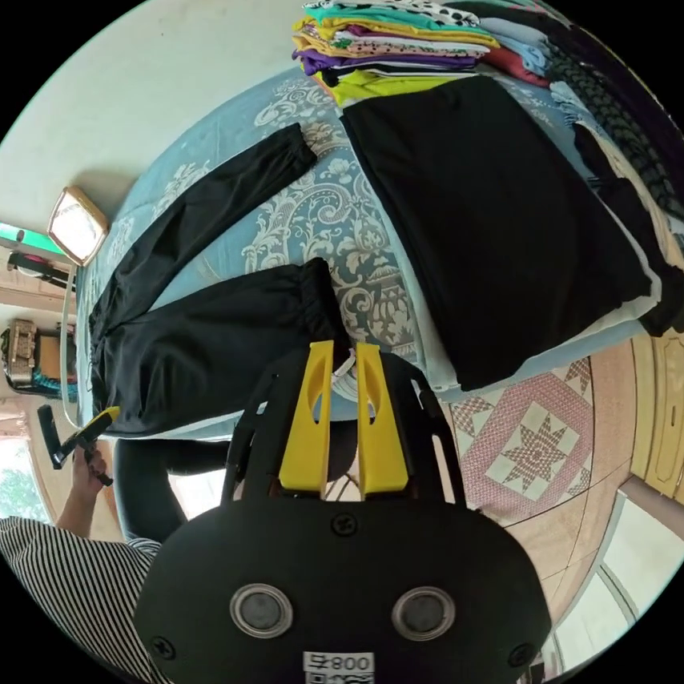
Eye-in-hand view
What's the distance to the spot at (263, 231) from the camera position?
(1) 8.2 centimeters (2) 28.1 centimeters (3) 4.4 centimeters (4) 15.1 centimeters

(2)

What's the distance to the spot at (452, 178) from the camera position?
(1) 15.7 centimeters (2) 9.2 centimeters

(1)

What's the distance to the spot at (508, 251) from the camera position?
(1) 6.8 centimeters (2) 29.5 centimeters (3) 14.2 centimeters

(3)

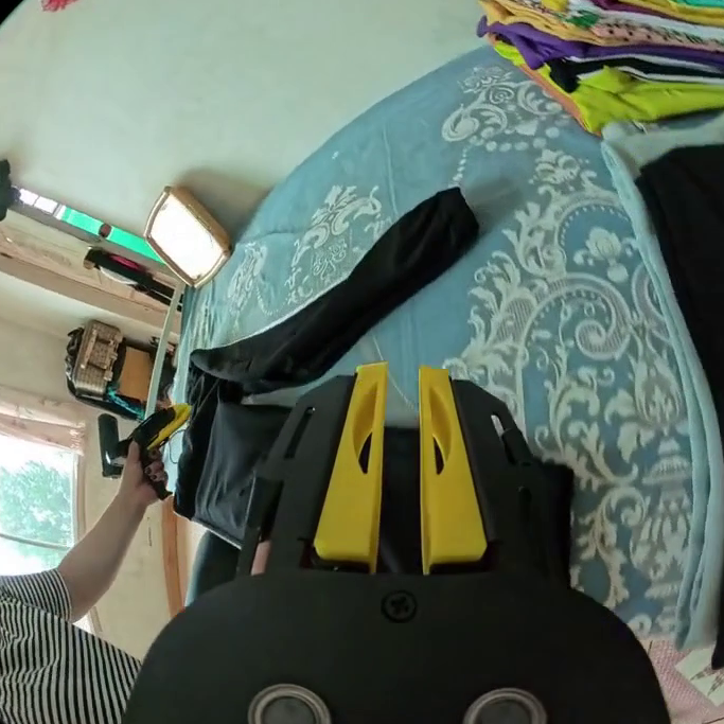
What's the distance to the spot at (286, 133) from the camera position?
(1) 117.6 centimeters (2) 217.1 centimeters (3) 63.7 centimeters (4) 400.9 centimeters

(3)

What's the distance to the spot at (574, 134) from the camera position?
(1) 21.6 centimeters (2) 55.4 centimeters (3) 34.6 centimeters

(1)

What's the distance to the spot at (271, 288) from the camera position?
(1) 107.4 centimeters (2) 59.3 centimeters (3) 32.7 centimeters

(2)

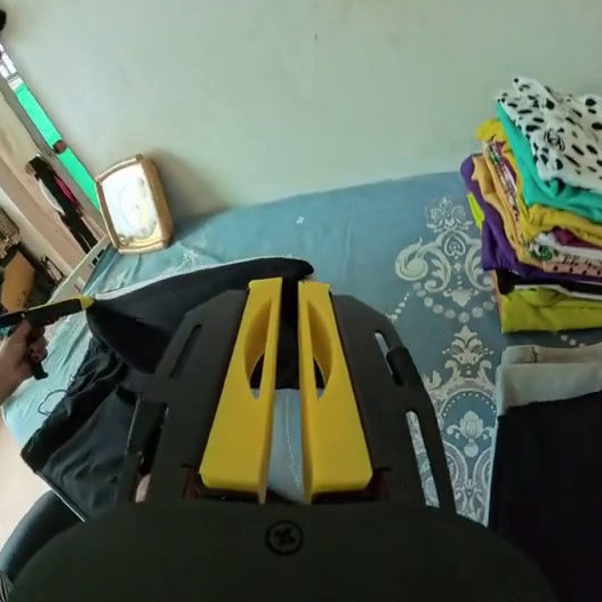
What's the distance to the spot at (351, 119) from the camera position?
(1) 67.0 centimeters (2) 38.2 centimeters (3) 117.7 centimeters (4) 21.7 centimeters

(1)

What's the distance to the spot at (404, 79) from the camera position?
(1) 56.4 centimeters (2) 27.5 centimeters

(1)

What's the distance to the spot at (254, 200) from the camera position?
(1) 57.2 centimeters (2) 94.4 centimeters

(2)

